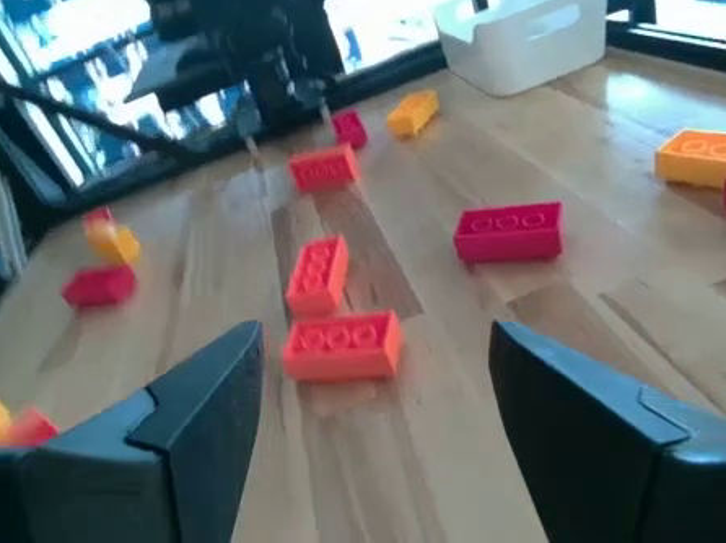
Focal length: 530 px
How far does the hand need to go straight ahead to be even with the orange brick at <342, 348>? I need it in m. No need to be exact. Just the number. 0.17
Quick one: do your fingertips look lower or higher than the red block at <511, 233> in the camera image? lower
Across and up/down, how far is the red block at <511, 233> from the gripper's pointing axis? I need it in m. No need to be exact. 0.10 to the right and 0.05 down
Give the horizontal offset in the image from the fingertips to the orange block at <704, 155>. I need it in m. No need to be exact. 0.22 to the right
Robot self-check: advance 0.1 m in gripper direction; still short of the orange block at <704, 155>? yep
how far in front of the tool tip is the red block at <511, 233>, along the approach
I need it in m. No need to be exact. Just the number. 0.21
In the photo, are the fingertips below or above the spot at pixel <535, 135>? below
